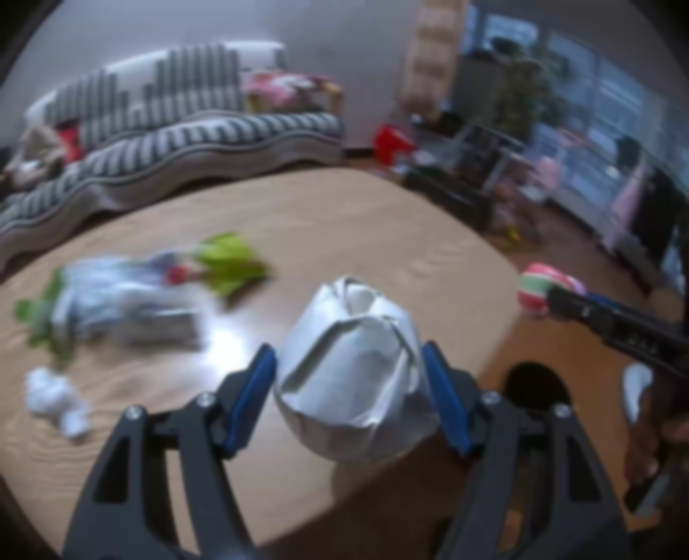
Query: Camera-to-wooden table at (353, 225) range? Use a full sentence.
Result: In this image, the depth of the wooden table at (353, 225) is roughly 41.2 cm.
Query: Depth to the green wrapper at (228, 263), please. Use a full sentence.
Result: The green wrapper at (228, 263) appears at a camera distance of 25.9 cm.
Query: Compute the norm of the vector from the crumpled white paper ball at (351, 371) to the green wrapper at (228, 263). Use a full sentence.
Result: The real-world distance between the crumpled white paper ball at (351, 371) and the green wrapper at (228, 263) is approximately 22.0 cm.
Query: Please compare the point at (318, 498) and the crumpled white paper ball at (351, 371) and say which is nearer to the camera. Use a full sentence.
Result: Comparing the point at (318, 498) with the crumpled white paper ball at (351, 371), the nearer to the camera is the crumpled white paper ball at (351, 371).
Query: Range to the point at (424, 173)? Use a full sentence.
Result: From the viewpoint of this photo, the point at (424, 173) is 125.3 cm away.
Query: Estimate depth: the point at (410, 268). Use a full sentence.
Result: The point at (410, 268) sits 34.8 cm from the camera.
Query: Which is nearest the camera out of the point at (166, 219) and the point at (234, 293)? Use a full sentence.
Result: The point at (166, 219) and the point at (234, 293) differ in depth, and the closer of them is the point at (234, 293).
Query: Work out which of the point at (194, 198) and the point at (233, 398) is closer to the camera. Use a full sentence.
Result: Weighing the point at (194, 198) against the point at (233, 398) for camera distance, the nearer is the point at (233, 398).
